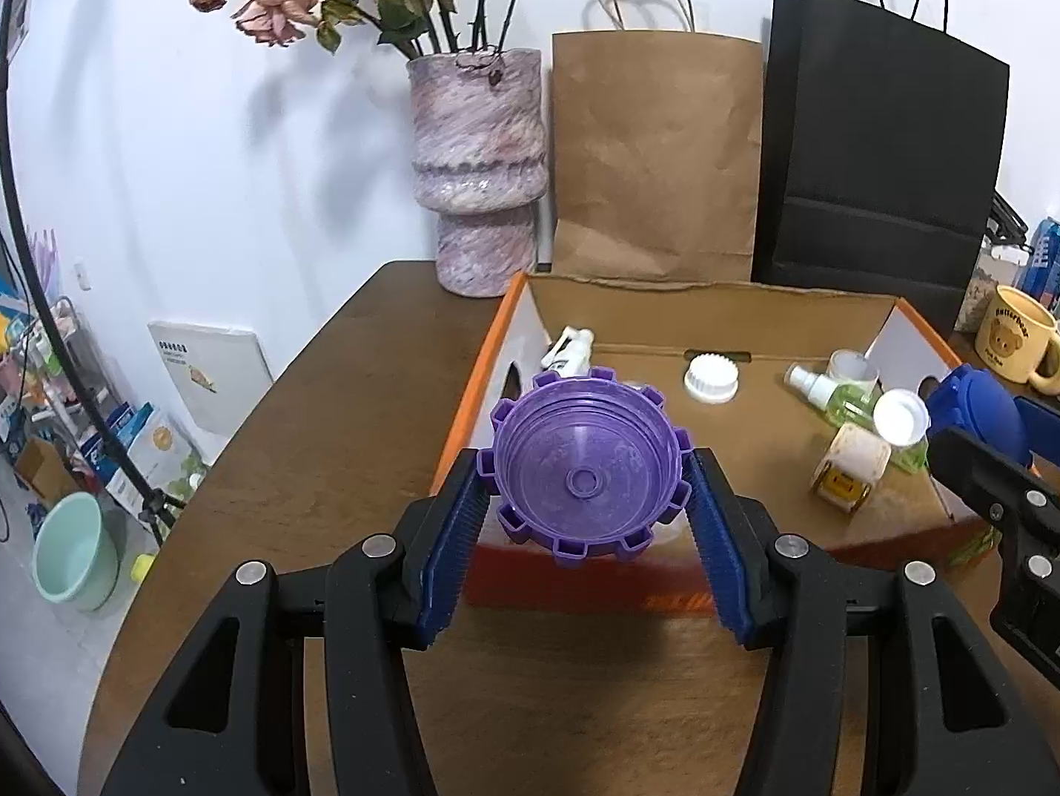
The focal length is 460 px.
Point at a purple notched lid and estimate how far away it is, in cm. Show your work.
Pixel: (585, 456)
Opposite edges: (480, 476), (682, 457)
Span in the image = √((682 − 480)² + (476 − 457)²) = 203 px
True span ≈ 5.0 cm
Depth = focal length × true span ÷ span in the image = 460 × 5.0 ÷ 203 = 11.3 cm
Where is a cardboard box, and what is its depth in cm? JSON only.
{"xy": [766, 436], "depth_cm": 29.1}
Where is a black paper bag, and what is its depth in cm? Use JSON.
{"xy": [885, 118], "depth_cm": 30.4}
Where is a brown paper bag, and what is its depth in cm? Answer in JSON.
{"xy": [654, 114], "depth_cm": 37.9}
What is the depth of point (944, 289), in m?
0.372
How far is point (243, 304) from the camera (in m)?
0.624
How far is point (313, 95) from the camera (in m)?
0.435
